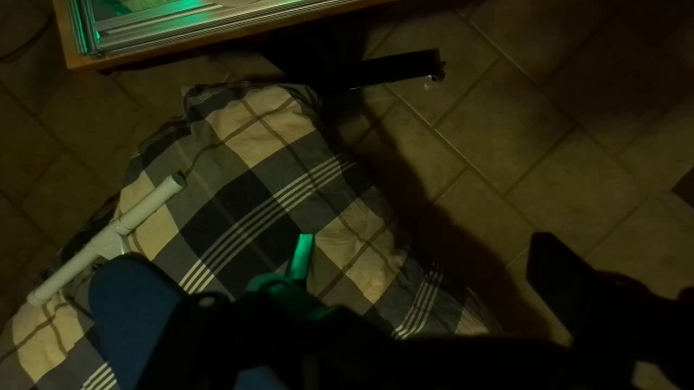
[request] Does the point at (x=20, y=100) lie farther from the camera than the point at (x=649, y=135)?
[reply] yes
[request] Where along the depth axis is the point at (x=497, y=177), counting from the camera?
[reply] 126.1 cm
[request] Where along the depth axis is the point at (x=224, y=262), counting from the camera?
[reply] 62.8 cm
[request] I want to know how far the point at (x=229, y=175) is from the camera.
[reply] 65.4 cm
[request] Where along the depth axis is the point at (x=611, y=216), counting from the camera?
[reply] 122.8 cm
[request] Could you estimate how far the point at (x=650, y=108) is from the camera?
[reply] 118.6 cm
